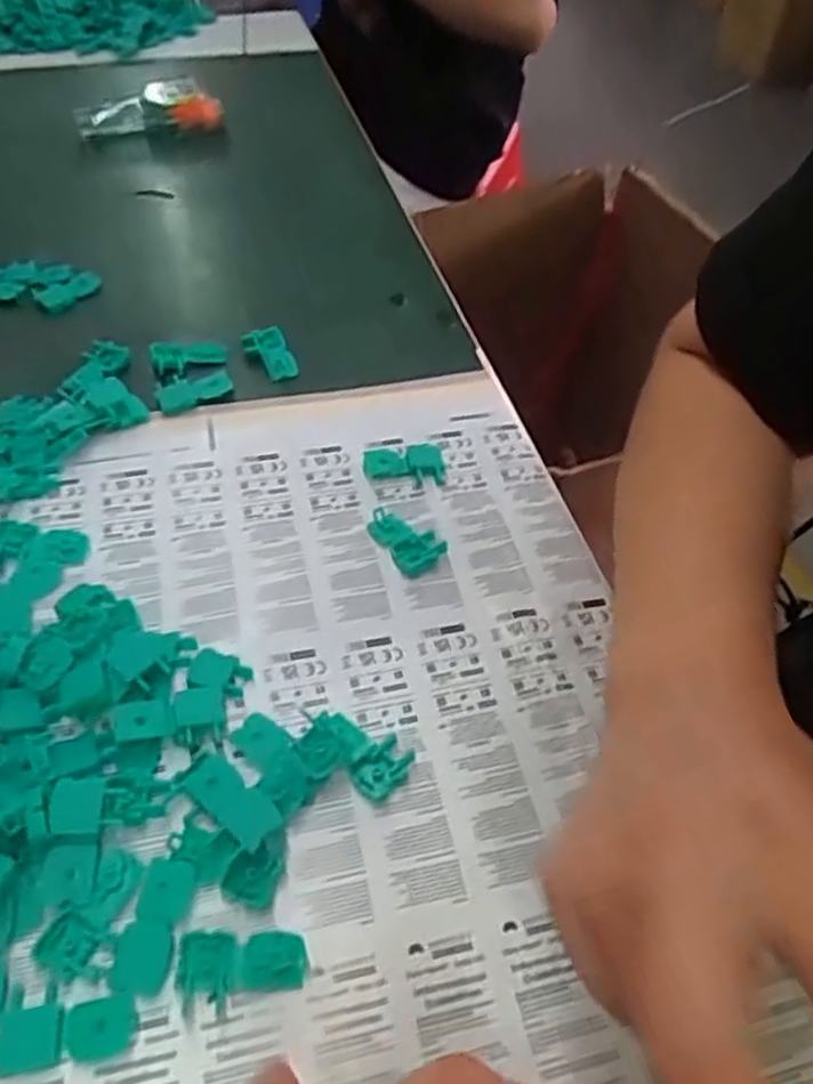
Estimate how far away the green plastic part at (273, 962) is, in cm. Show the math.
Edge pixels: (239, 963), (308, 963)
Physical size ≈ 2.4 cm
Size in pixels = 308 - 239 = 69 px
Focal length ≈ 820 px
Depth = focal length × physical size / size in pixels = 820 × 2.4 / 69 = 28.5 cm
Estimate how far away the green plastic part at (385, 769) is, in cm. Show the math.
Edge pixels: (363, 797), (411, 749)
Physical size ≈ 2.7 cm
Size in pixels = √((411 - 363)² + (797 - 749)²) = 68 px
Depth = focal length × physical size / size in pixels = 820 × 2.7 / 68 = 32.6 cm
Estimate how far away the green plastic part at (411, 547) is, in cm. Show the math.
Edge pixels: (373, 512), (435, 567)
Physical size ≈ 4.2 cm
Size in pixels = √((435 - 373)² + (567 - 512)²) = 83 px
Depth = focal length × physical size / size in pixels = 820 × 4.2 / 83 = 41.5 cm
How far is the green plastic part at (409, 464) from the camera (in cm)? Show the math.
Edge pixels: (362, 459), (445, 464)
Physical size ≈ 4.6 cm
Size in pixels = √((445 - 362)² + (464 - 459)²) = 83 px
Depth = focal length × physical size / size in pixels = 820 × 4.6 / 83 = 45.4 cm
